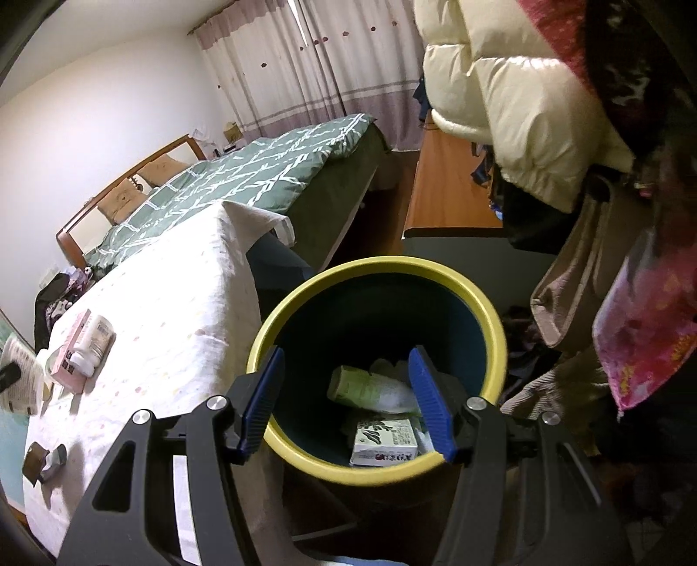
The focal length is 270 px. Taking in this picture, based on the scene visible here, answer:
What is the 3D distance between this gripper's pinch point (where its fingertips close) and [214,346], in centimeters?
14.9

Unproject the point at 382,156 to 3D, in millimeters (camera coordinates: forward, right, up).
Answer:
(1881, 287, 988)

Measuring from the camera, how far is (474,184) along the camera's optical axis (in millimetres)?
625

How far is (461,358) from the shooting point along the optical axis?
271 mm

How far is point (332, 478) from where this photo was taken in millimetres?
149

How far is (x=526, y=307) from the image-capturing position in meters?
0.570

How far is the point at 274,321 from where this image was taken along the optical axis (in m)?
0.279

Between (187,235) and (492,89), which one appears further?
(187,235)

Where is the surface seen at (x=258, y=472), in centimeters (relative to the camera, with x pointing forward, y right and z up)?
(17.0, -7.0, -15.3)

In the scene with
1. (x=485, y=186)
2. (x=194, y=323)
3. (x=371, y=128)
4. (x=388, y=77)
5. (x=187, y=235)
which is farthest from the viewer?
(x=388, y=77)

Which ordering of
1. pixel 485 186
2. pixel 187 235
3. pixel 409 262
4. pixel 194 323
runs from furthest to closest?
pixel 485 186 → pixel 187 235 → pixel 409 262 → pixel 194 323

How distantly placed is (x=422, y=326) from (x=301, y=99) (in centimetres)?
309.6

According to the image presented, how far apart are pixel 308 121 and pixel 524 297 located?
295.6cm

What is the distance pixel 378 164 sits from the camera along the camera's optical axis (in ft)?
5.904

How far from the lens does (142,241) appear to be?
1.211 meters

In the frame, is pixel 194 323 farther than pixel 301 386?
No

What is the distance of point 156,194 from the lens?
1856 mm

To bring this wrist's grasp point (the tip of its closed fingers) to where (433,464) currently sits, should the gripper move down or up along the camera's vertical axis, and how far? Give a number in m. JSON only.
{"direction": "down", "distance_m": 0.082}

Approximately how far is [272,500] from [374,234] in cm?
162.9

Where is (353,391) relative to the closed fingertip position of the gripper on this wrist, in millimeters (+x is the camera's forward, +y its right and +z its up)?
(199, 10, -101)

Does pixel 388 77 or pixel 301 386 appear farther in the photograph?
pixel 388 77

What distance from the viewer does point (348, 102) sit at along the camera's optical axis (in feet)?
7.779

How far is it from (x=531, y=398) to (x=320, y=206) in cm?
103.6

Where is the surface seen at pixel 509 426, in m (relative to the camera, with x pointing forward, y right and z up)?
(0.062, 0.051, -0.044)

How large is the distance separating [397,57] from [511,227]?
2678 mm

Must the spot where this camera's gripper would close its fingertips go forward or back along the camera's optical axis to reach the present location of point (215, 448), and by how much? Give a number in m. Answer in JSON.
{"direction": "back", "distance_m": 0.076}

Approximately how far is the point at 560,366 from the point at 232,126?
12.672 ft
